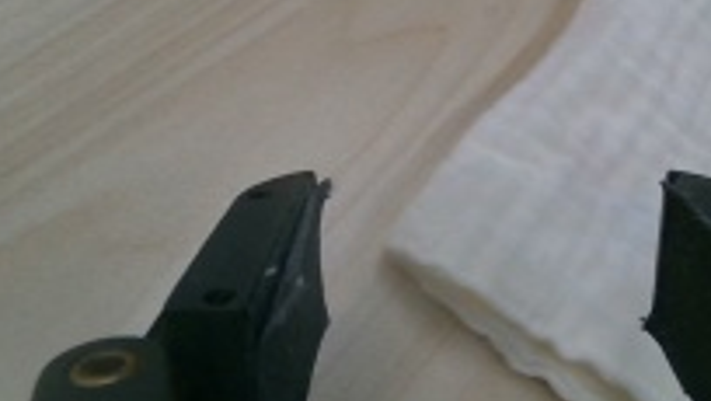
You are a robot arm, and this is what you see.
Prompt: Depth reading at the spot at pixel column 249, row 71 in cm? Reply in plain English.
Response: The spot at pixel column 249, row 71 sits 16.5cm from the camera.

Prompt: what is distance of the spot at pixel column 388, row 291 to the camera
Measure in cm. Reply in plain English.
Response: The distance from the camera to the spot at pixel column 388, row 291 is 14.7cm.

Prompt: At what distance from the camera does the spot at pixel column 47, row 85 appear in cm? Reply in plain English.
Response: The spot at pixel column 47, row 85 lies at roughly 15.6cm from the camera.

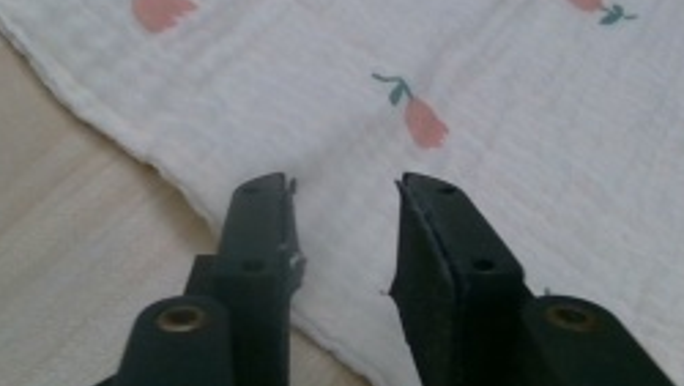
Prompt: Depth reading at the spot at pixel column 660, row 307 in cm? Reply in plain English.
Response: The spot at pixel column 660, row 307 sits 16.8cm from the camera.

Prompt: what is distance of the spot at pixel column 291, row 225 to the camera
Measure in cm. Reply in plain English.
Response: The distance from the camera to the spot at pixel column 291, row 225 is 9.5cm.

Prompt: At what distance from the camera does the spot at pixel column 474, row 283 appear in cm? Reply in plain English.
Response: The spot at pixel column 474, row 283 lies at roughly 7.5cm from the camera.

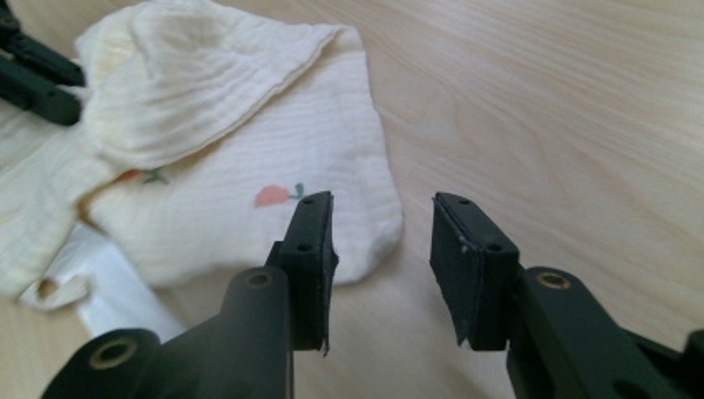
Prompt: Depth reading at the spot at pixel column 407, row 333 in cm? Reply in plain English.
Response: The spot at pixel column 407, row 333 sits 11.9cm from the camera.

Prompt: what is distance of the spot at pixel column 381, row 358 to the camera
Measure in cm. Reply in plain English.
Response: The distance from the camera to the spot at pixel column 381, row 358 is 11.7cm.

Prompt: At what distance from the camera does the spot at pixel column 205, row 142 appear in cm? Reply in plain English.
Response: The spot at pixel column 205, row 142 lies at roughly 16.8cm from the camera.

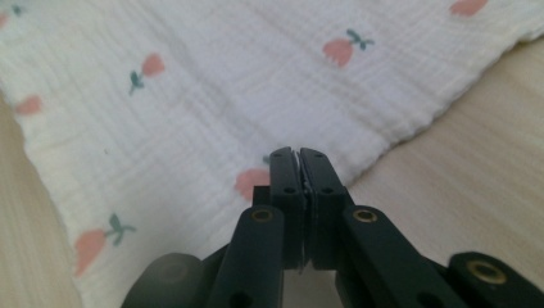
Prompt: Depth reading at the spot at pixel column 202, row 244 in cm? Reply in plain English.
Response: The spot at pixel column 202, row 244 sits 11.4cm from the camera.

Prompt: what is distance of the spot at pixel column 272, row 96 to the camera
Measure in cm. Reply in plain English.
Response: The distance from the camera to the spot at pixel column 272, row 96 is 14.2cm.

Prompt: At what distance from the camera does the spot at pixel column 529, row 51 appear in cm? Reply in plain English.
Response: The spot at pixel column 529, row 51 lies at roughly 13.3cm from the camera.

